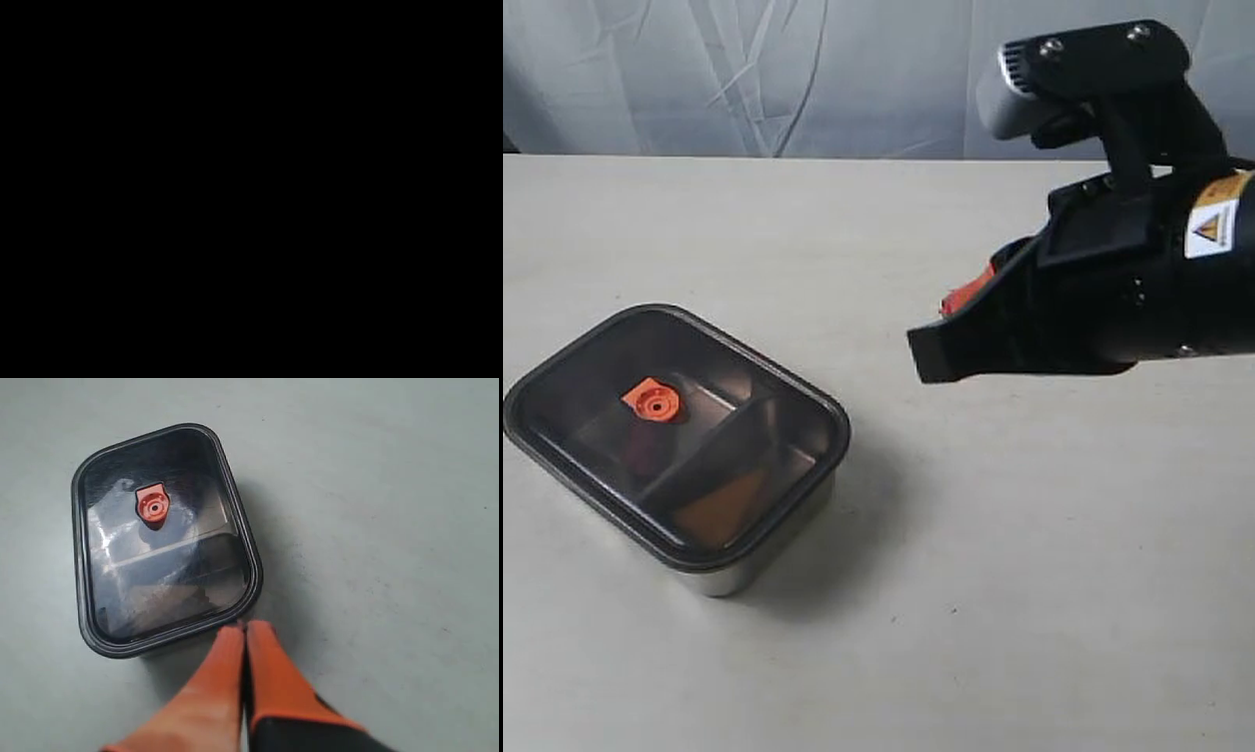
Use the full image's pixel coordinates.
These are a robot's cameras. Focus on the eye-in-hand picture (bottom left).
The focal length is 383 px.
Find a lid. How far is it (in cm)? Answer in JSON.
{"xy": [167, 557], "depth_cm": 32.4}
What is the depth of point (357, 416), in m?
0.45
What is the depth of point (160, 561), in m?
0.32
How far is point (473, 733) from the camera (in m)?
0.29
